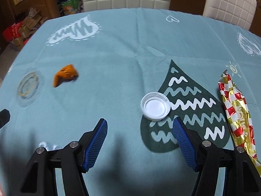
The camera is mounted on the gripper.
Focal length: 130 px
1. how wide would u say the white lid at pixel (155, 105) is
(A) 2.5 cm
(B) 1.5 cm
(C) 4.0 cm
(C)
